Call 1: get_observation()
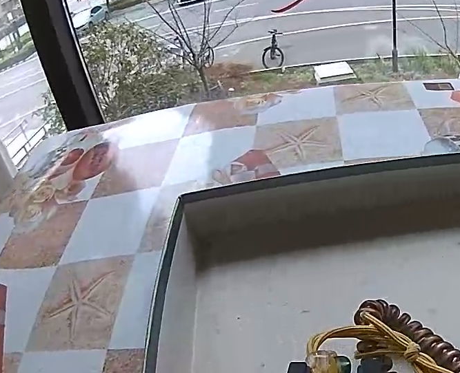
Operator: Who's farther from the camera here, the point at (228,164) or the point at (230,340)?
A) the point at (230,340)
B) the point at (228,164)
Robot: B
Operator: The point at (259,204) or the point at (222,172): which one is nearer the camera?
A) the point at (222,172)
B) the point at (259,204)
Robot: B
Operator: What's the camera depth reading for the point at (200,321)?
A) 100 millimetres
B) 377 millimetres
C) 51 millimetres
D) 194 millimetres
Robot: D
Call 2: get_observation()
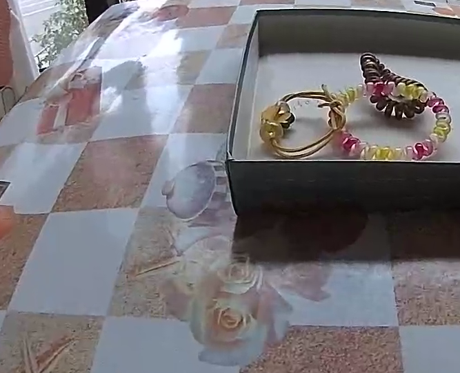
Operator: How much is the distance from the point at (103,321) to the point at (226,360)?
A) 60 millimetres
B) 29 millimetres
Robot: A
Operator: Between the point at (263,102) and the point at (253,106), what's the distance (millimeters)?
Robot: 8 millimetres
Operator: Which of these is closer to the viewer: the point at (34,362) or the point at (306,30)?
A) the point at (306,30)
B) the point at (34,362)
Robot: B
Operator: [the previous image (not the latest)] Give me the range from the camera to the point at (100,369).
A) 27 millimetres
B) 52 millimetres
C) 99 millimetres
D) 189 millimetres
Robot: D
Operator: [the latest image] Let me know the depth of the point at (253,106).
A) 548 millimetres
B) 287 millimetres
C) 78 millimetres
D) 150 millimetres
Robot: B
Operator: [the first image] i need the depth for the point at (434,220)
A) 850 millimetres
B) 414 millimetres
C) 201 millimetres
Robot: C
